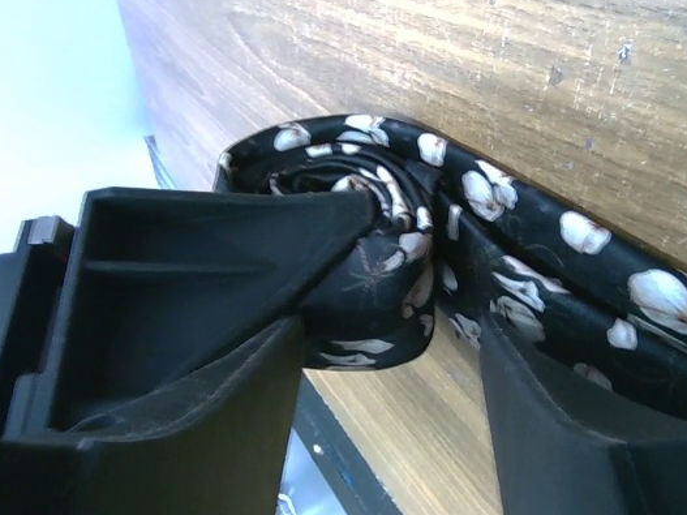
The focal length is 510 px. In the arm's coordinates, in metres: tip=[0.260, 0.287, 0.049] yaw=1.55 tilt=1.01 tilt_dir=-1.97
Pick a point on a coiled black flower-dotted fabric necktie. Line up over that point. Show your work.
Coiled black flower-dotted fabric necktie: pixel (468, 241)
Spot straight below the gripper: (396, 321)
Error right in the image ≈ 0.006 m
Error up in the image ≈ 0.023 m
Image right, in the arm's axes = (cos(yaw), sin(yaw)) = (cos(1.55), sin(1.55)) = (0.021, 1.000)
Image up, in the arm's axes = (-sin(yaw), cos(yaw)) = (-1.000, 0.021)
Move = error right × image right + error up × image up = 0.006 × (0.021, 1.000) + 0.023 × (-1.000, 0.021) = (-0.023, 0.006) m
New position = tip + move = (0.260, 0.287) + (-0.023, 0.006) = (0.237, 0.293) m
Distance to move = √((-0.023)² + 0.006²) = 0.024 m
Lined up already (within 0.02 m)? 0.024 ≥ 0.02, so no
